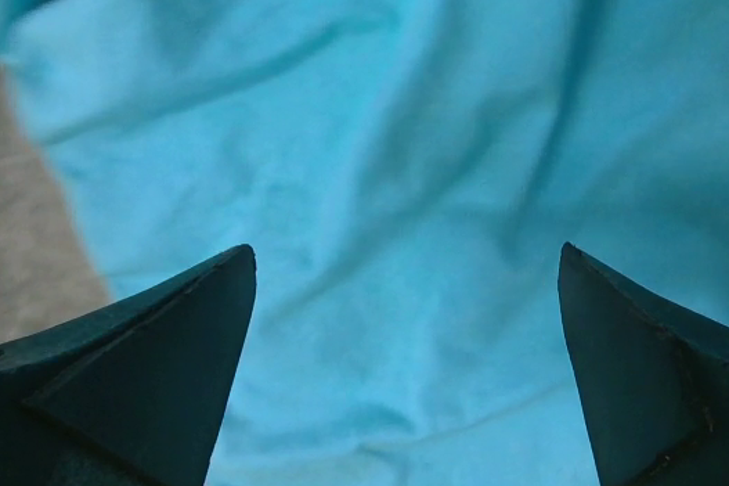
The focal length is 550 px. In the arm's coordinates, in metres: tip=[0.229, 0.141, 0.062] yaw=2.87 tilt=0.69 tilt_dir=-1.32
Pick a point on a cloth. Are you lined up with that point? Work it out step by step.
Cloth: pixel (404, 79)
Going straight down, the gripper lands at: (466, 206)
Gap right in the picture ~ -0.024 m
Gap up in the picture ~ 0.044 m
Picture right, in the arm's axes = (cos(yaw), sin(yaw)) = (cos(2.87), sin(2.87)) = (-0.963, 0.268)
Picture up, in the arm's axes = (-sin(yaw), cos(yaw)) = (-0.268, -0.963)
Move = gap right * picture right + gap up * picture up = -0.024 * (-0.963, 0.268) + 0.044 * (-0.268, -0.963) = (0.011, -0.049) m
Goal = tip + move = (0.229, 0.141) + (0.011, -0.049) = (0.240, 0.092) m
Length of the move = sqrt(0.011**2 + (-0.049)**2) = 0.050 m
Lined up (within 0.02 m)? 0.050 >= 0.02, so no
